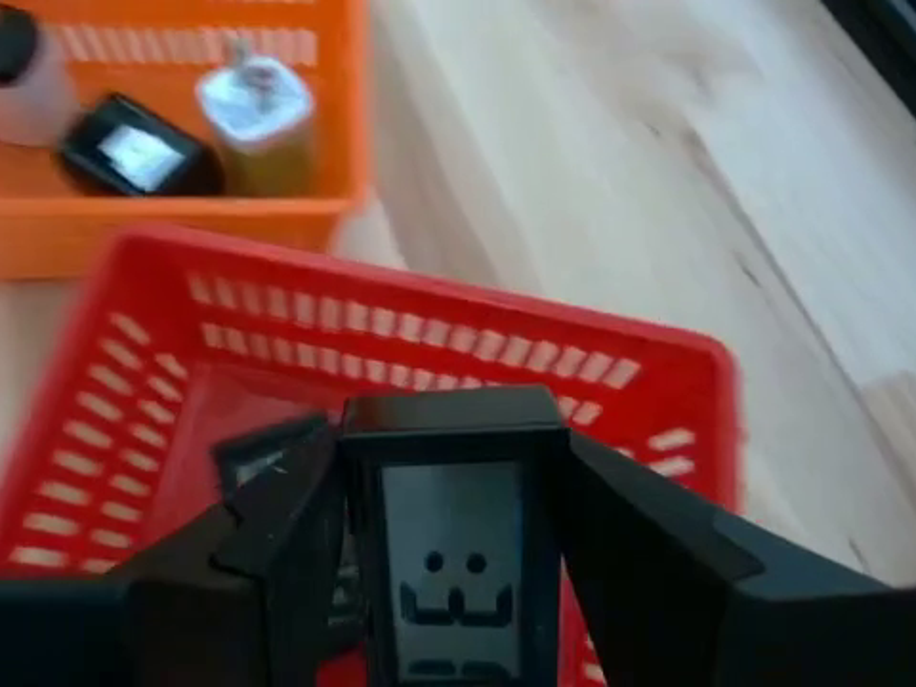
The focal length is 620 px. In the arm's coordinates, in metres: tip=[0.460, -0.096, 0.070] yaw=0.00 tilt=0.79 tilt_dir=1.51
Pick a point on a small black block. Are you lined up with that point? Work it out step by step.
Small black block: at (451, 525)
Going straight down, the gripper lands at: (450, 452)
Gap right in the picture ≈ -0.001 m
Gap up in the picture ≈ -0.014 m
Picture right, in the arm's axes = (cos(yaw), sin(yaw)) = (cos(0.00), sin(0.00)) = (1.000, 0.000)
Picture up, in the arm's axes = (-sin(yaw), cos(yaw)) = (0.000, 1.000)
Move = gap right * picture right + gap up * picture up = -0.001 * (1.000, 0.000) + (-0.014) * (0.000, 1.000) = (-0.001, -0.014) m
New position = tip + move = (0.460, -0.096) + (-0.001, -0.014) = (0.459, -0.110) m
Distance to move = sqrt((-0.001)^2 + (-0.014)^2) = 0.014 m
Lined up (within 0.02 m)? 0.014 < 0.02, so yes
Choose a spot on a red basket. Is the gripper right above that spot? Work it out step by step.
Red basket: at (353, 363)
Going straight down, the gripper lands at: (450, 452)
Gap right in the picture ≈ -0.018 m
Gap up in the picture ≈ 0.043 m
Picture right, in the arm's axes = (cos(yaw), sin(yaw)) = (cos(0.00), sin(0.00)) = (1.000, 0.000)
Picture up, in the arm's axes = (-sin(yaw), cos(yaw)) = (0.000, 1.000)
Move = gap right * picture right + gap up * picture up = -0.018 * (1.000, 0.000) + 0.043 * (0.000, 1.000) = (-0.018, 0.043) m
New position = tip + move = (0.460, -0.096) + (-0.018, 0.043) = (0.442, -0.053) m
Distance to move = sqrt((-0.018)^2 + 0.043^2) = 0.047 m
Lined up (within 0.02 m)? 0.047 >= 0.02, so no
